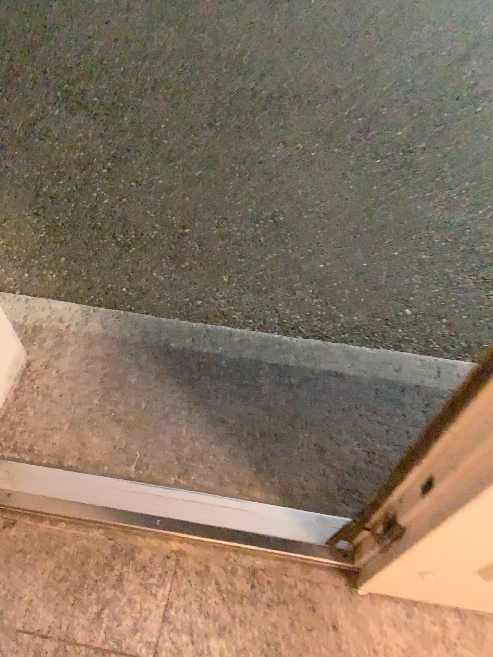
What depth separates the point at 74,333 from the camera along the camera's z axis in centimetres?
147

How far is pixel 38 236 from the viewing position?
1823 millimetres

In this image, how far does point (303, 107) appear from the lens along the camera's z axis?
92.8 inches

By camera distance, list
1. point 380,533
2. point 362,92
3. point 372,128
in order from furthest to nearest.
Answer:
1. point 362,92
2. point 372,128
3. point 380,533

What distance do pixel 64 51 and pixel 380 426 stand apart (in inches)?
85.5

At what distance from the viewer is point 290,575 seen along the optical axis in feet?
3.76

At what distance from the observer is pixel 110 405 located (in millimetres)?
1340

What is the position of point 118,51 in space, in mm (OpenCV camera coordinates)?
(-580, -1232, 2490)

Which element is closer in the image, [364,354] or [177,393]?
[177,393]

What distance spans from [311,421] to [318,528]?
0.86 feet

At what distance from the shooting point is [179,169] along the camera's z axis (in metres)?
2.07

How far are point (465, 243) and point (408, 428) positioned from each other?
90cm

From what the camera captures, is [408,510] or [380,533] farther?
[380,533]

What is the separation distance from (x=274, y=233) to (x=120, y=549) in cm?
115

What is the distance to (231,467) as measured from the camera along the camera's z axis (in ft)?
4.13

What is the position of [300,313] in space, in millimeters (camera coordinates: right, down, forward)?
(173, -27, 1717)

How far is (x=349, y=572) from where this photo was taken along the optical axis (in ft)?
3.76

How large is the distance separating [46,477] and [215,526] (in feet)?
1.28

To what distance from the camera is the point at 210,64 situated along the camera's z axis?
8.18 ft

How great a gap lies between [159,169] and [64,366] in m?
0.97

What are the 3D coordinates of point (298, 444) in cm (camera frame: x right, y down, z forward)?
(13, 29, 131)

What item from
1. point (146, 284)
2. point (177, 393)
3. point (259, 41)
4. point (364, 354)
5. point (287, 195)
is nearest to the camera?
point (177, 393)

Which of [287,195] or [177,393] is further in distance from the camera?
[287,195]
